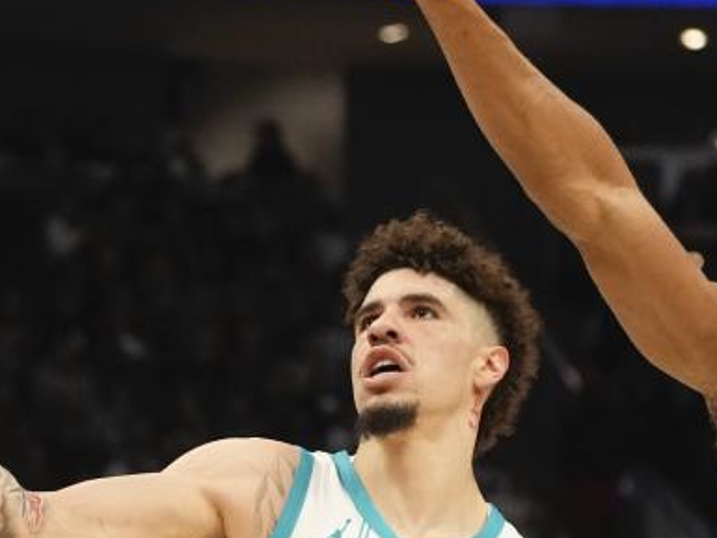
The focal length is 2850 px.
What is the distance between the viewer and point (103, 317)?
24.1 m

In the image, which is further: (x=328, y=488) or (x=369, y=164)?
(x=369, y=164)

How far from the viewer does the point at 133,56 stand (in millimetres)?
28483

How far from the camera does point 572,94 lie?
28.3m

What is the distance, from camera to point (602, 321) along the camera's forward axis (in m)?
25.6

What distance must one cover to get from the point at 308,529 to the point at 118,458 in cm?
1659

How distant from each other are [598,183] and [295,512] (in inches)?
35.9

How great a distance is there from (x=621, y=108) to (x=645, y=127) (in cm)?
50

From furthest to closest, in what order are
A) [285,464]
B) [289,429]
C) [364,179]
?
1. [364,179]
2. [289,429]
3. [285,464]

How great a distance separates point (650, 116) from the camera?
93.4ft

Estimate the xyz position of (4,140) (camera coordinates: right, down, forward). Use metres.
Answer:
(-3.18, -1.15, 25.86)

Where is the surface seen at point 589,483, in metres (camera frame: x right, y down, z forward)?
(1.97, 1.83, 24.21)

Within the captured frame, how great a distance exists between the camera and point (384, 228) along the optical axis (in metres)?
5.96

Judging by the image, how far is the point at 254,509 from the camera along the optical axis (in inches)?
215

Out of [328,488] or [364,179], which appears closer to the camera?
[328,488]

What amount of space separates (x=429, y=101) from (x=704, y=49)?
3052 mm

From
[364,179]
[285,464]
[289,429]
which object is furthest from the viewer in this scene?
[364,179]

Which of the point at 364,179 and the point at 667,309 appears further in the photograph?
the point at 364,179

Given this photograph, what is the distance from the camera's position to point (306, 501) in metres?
5.55

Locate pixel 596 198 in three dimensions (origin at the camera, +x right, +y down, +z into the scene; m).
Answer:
(0.48, -0.14, 5.71)

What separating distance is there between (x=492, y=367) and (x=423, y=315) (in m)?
0.19

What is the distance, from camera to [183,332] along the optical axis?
2407 centimetres

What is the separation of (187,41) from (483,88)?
882 inches
